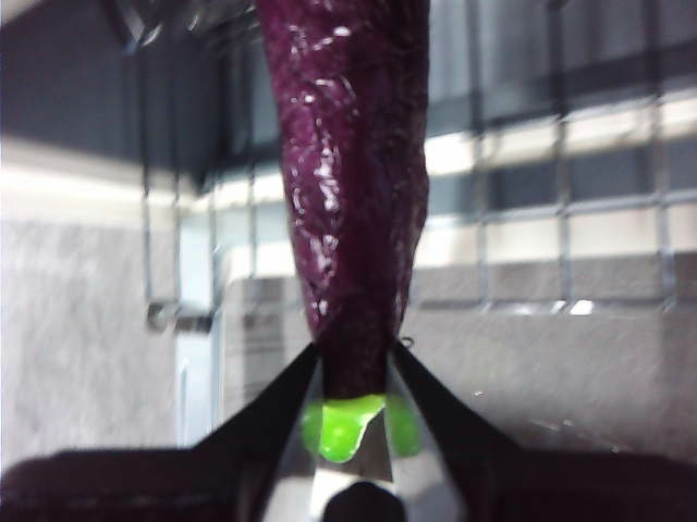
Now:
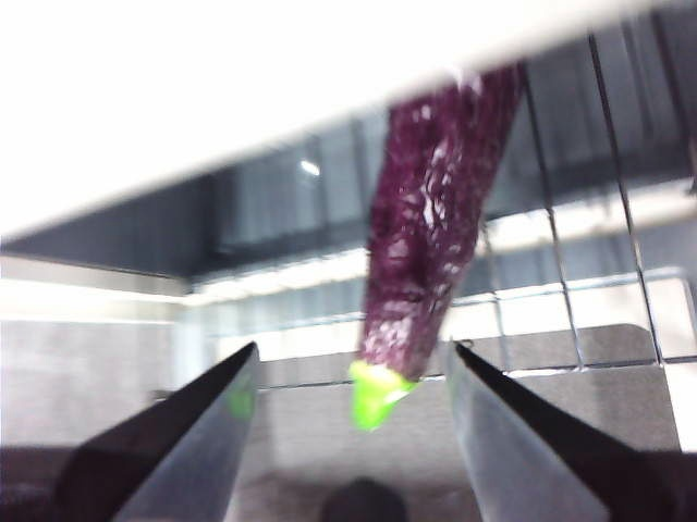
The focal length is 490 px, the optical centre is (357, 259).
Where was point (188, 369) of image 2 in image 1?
[196, 281]
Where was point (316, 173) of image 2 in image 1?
hidden
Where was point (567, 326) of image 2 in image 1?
[634, 250]
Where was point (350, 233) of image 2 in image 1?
hidden
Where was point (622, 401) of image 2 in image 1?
[693, 344]
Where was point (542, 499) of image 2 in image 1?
on the gripper
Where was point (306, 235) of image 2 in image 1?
hidden
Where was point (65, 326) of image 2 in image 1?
[78, 229]
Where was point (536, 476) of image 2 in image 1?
on the gripper
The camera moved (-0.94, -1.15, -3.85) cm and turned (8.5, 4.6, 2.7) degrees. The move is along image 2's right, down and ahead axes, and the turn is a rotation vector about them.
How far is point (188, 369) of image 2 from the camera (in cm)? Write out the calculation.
In image 1: (196, 281)
Lens distortion: small
Without the rotation = (196, 281) rotated by (-8.5, -4.6, -2.7) degrees = (150, 366)
Shift in x = 150 − 188 = -38 px
Pixels from centre = 150 − 357 = -207 px
Depth = (focal length × move right − pixels from centre × move ahead) ÷ shift = (490 × (-0.94) − (-207) × (-3.85)) ÷ (-38) = (-460.6 − 796.95) ÷ (-38) = -1257.55 ÷ (-38) = 33.1 cm
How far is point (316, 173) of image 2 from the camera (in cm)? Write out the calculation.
In image 1: hidden, so can't triangulate
Estimated depth ≈ 28.2 cm
